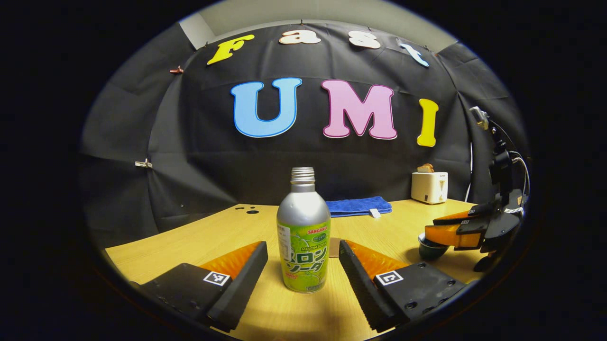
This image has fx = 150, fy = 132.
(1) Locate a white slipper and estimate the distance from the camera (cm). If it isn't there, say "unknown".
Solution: unknown
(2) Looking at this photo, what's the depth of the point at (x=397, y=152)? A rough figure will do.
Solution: about 61 cm
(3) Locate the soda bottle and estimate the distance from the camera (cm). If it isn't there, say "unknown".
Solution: (x=303, y=232), 14 cm
